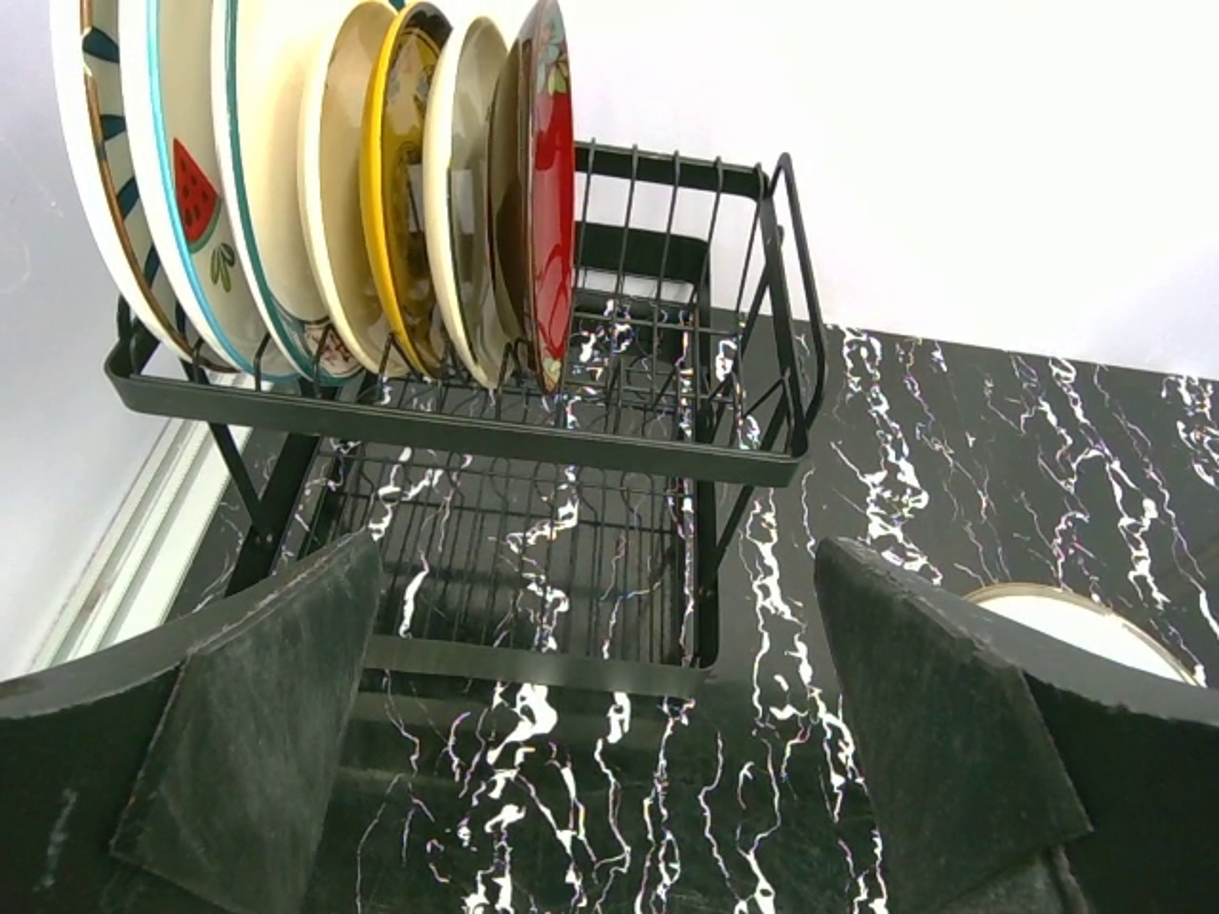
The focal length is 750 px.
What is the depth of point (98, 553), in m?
0.488
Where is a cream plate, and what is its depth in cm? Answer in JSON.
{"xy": [345, 58], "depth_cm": 26.0}
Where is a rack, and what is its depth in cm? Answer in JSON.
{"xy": [557, 541], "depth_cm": 53.7}
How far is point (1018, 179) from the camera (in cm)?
60.4
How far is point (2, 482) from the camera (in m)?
0.416
